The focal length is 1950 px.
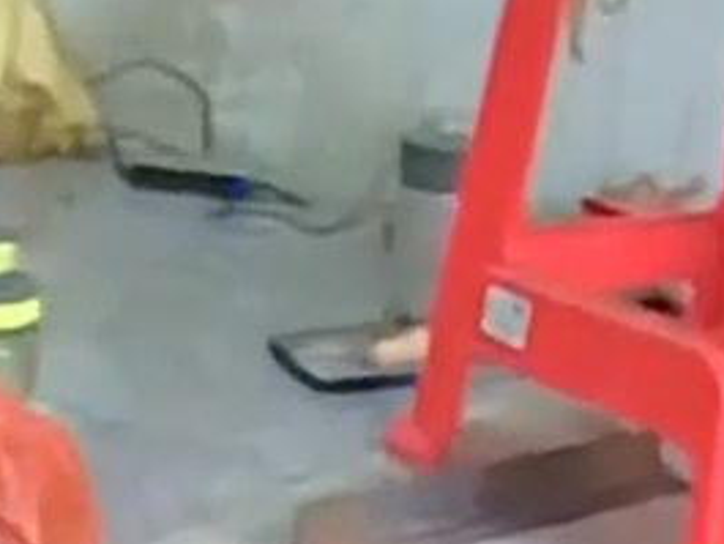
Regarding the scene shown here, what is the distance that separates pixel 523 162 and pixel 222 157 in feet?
3.604

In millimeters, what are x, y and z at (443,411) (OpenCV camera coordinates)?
(60, 102, 1428)

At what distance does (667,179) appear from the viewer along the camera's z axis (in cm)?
207.7

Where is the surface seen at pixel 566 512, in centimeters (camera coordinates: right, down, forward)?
(14.7, 17.3, 140.7)

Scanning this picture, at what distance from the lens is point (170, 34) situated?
2365mm

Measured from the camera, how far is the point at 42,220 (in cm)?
215.5

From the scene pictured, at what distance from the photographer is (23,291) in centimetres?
112.6

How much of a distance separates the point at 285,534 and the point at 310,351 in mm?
423

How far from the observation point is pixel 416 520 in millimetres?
1309

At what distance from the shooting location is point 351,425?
1575mm

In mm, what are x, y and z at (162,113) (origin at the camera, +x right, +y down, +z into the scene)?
(-247, -196, 2413)

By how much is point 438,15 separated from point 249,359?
2.388ft

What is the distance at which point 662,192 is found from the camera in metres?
2.082

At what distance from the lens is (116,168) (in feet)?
7.637

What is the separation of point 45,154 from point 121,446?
3.409 ft

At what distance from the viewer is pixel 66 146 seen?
7.847 feet
